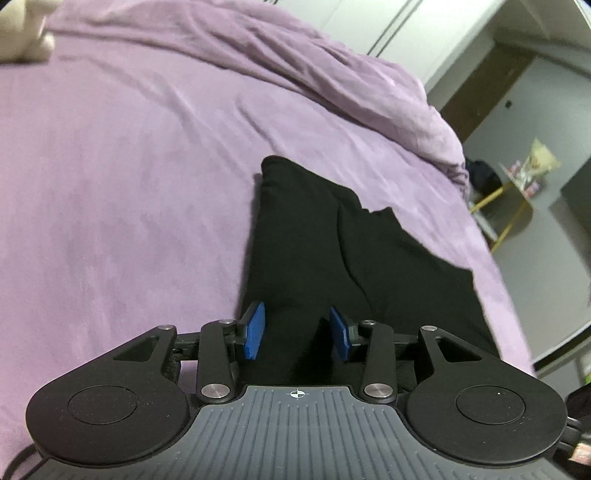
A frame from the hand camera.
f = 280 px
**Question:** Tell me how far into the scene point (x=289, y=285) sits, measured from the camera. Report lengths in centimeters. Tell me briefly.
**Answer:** The distance between the lens and point (x=289, y=285) is 18.1 centimeters.

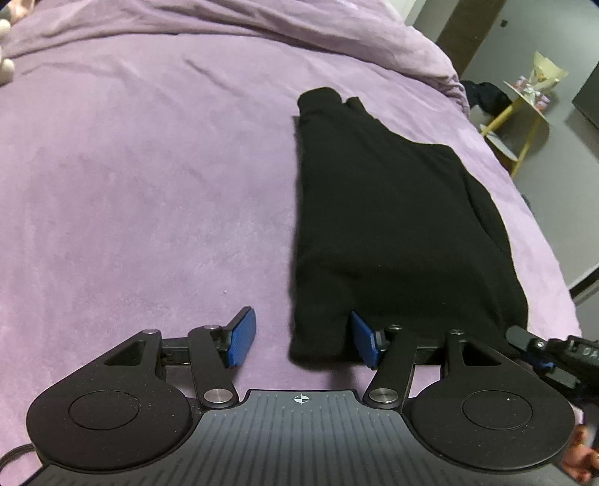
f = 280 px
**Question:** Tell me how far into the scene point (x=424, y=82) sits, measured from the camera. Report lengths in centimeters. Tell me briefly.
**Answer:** The distance between the lens and point (x=424, y=82) is 67.7 centimeters.

